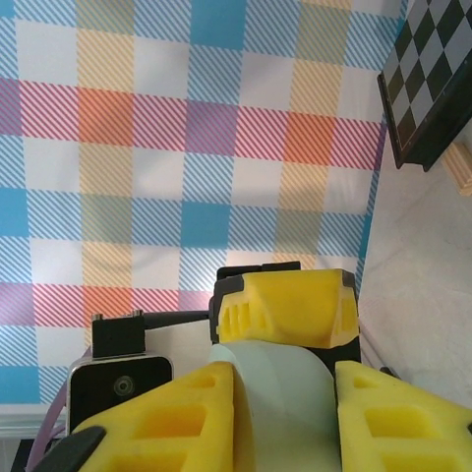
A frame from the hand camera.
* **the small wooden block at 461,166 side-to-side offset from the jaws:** Right 19.7 centimeters
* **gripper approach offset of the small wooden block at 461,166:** 34.5 centimeters
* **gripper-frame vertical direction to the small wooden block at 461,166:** Down
